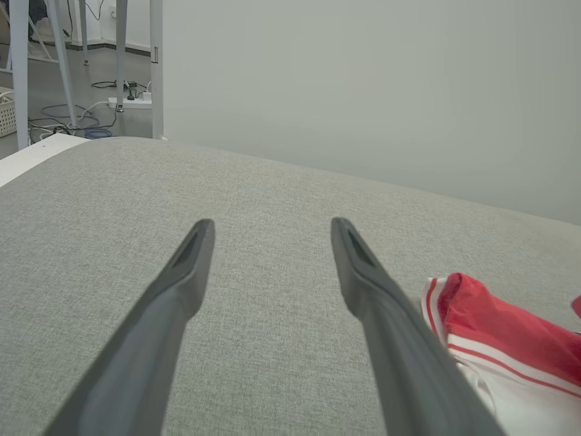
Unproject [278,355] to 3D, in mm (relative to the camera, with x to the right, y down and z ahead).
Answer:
(-9, 99, 215)

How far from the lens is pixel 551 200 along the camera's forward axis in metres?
0.739

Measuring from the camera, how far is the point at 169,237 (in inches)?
10.95

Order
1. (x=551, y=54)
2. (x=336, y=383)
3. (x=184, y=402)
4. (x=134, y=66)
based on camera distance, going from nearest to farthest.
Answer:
(x=184, y=402)
(x=336, y=383)
(x=551, y=54)
(x=134, y=66)

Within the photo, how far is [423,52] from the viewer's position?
0.589 metres

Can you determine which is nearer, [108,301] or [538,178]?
[108,301]

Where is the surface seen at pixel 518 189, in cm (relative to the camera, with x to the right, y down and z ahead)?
(53.5, -6.7, 73.1)

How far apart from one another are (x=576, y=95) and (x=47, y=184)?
0.927 metres

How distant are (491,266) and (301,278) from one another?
23.0 centimetres

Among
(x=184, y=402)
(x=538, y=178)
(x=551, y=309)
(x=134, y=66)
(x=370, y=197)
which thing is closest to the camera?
(x=184, y=402)

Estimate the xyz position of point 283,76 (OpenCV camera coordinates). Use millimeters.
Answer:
(-16, -310, 636)

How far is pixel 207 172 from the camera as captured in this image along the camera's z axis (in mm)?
399

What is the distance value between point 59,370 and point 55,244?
0.122 m

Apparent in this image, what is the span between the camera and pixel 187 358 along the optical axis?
0.199 metres

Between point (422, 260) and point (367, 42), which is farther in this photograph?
point (367, 42)

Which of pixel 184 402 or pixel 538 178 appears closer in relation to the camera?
pixel 184 402

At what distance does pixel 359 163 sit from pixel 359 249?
2.201 feet

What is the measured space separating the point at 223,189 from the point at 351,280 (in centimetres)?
30.4

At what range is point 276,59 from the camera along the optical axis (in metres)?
0.618

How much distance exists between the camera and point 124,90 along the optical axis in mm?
1527

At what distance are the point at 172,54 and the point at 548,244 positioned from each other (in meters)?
0.771

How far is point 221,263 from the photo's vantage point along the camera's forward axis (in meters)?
0.266

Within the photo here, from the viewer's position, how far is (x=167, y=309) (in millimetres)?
70
